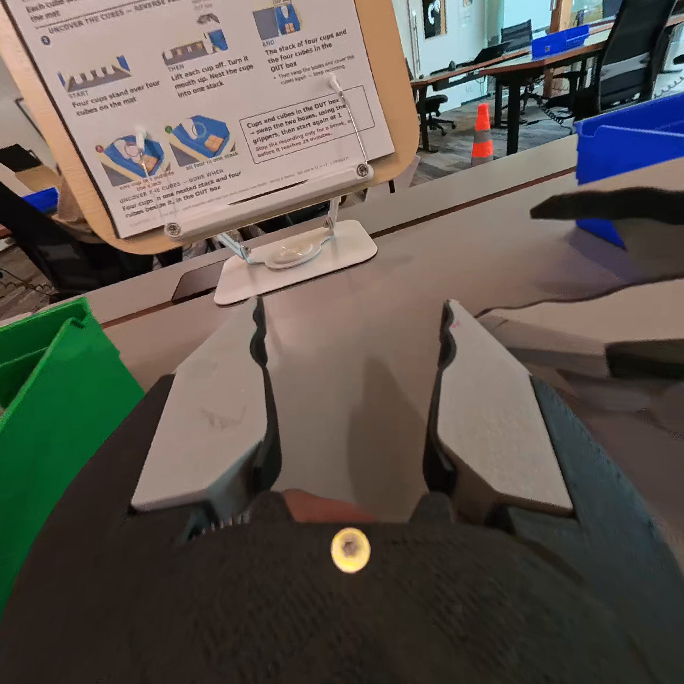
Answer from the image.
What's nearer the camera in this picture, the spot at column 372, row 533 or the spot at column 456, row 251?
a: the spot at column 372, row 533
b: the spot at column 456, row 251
a
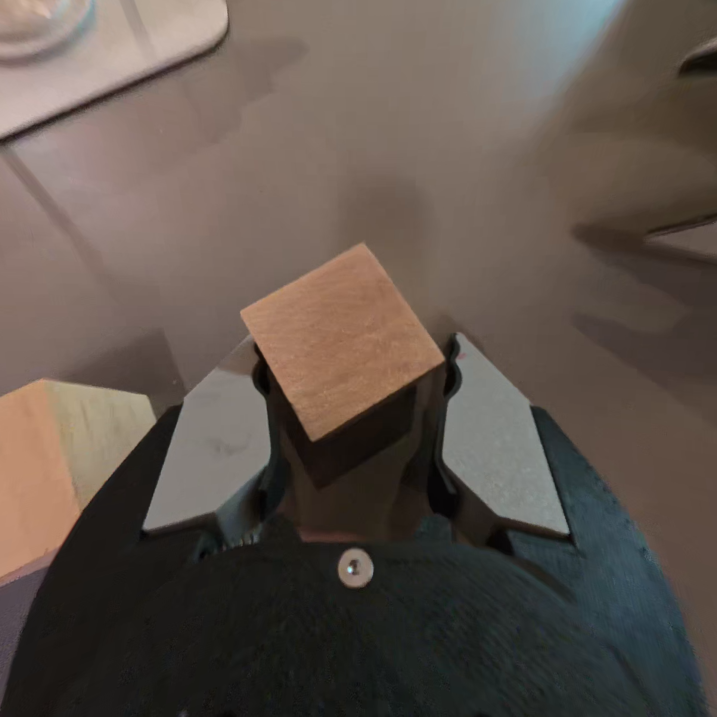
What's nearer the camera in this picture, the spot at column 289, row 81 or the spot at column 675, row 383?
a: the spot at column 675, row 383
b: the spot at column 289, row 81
a
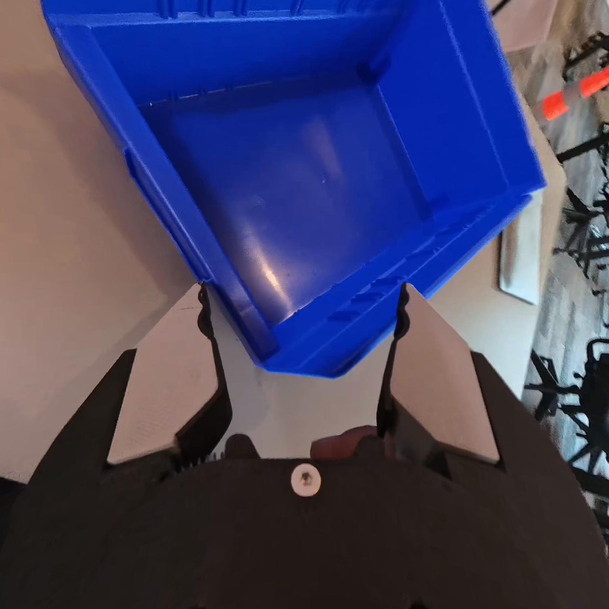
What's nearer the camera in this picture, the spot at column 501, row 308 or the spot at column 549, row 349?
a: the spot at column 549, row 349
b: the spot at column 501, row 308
b
